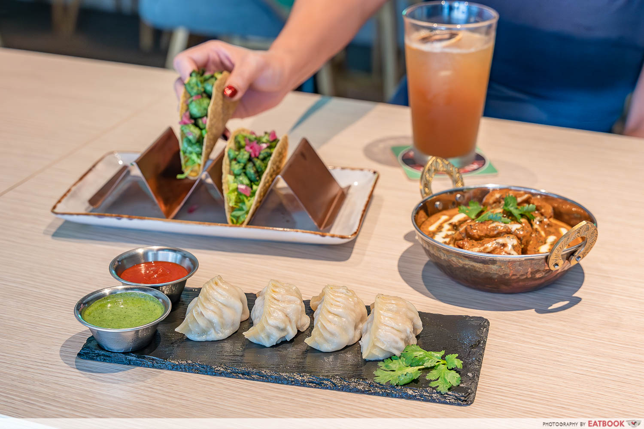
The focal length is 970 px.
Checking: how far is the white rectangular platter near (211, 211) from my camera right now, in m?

0.959 m.

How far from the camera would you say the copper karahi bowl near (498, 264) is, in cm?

76.4 cm.

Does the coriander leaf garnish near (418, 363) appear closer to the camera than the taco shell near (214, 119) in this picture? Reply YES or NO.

YES.

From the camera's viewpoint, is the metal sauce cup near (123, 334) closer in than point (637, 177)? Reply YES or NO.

YES.

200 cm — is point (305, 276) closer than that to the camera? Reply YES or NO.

YES.

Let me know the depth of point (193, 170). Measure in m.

0.977 m.

